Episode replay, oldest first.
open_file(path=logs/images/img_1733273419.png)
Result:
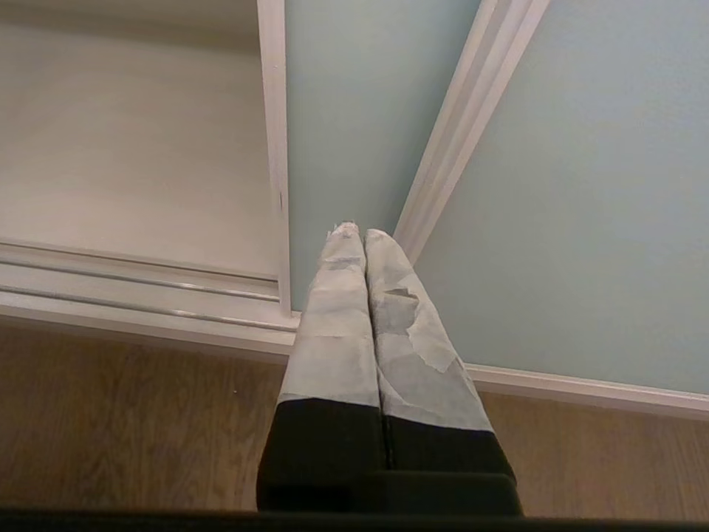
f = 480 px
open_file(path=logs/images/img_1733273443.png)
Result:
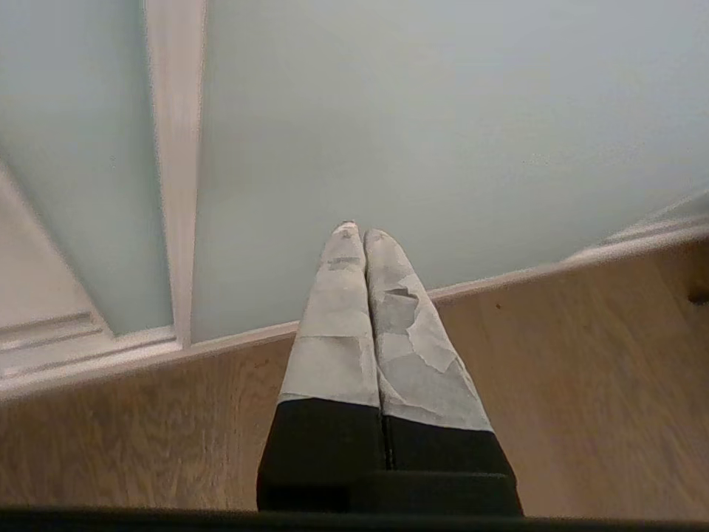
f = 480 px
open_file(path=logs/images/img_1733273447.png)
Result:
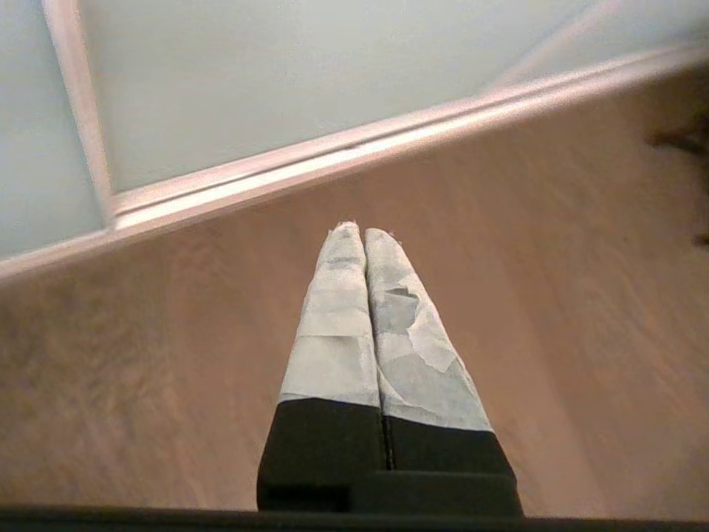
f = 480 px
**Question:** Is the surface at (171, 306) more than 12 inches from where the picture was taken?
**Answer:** yep

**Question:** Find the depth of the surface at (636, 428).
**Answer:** 36.8 inches

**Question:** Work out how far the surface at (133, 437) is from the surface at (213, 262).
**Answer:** 11.1 inches

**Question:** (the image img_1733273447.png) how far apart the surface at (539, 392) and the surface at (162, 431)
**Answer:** 28.5 inches

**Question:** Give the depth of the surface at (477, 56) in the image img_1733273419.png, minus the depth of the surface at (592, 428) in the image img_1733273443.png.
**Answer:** -29.8 inches

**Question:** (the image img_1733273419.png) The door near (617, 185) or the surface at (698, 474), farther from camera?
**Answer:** the surface at (698, 474)

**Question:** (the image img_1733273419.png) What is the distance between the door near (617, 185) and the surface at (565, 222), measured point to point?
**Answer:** 1.8 inches

